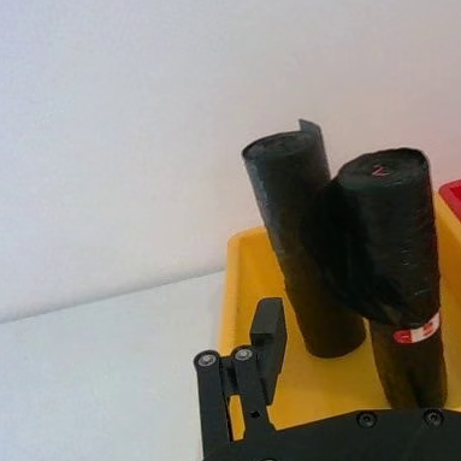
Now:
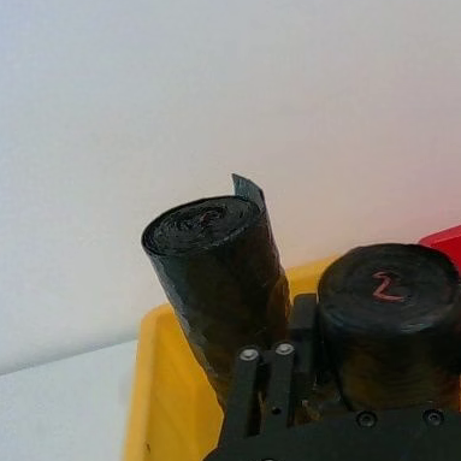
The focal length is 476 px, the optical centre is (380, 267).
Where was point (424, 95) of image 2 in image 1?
[444, 70]
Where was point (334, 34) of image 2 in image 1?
[371, 23]
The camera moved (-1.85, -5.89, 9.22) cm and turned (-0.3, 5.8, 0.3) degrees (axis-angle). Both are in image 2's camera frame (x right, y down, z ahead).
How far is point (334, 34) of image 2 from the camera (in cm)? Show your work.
Same point in image 1: (371, 23)
Lens distortion: small
With the camera's turn undone = (371, 23) rotated by (0.3, -5.8, -0.3) degrees = (321, 18)
Shift in y = 18 − 34 = -16 px
Pixels from centre = 18 − 267 = -249 px
Depth = (focal length × move down − pixels from centre × move ahead) ÷ shift = (476 × (-5.89) − (-249) × 9.22) ÷ (-16) = (-2803.64 − (-2295.78)) ÷ (-16) = -507.86 ÷ (-16) = 31.7 cm
